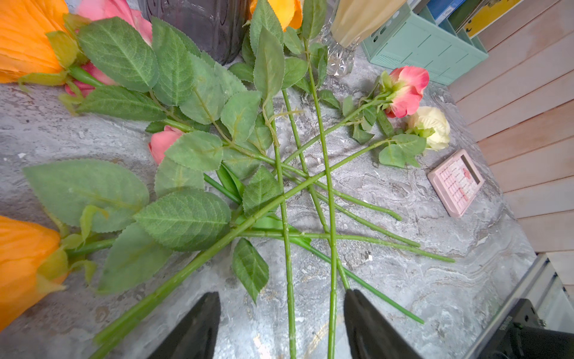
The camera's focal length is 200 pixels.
Checking the spot at 462,225 against the spot at 361,186, the one with less depth is the spot at 361,186.
Comparing the spot at 300,334 with the spot at 340,71, the nearer to the camera is the spot at 300,334.
The z-distance from the camera to the spot at 232,88 is 6.8 inches.
The z-distance from the camera to the spot at 131,182 is 5.3 inches.
The z-distance from the camera to the spot at 145,343 is 5.2 inches.
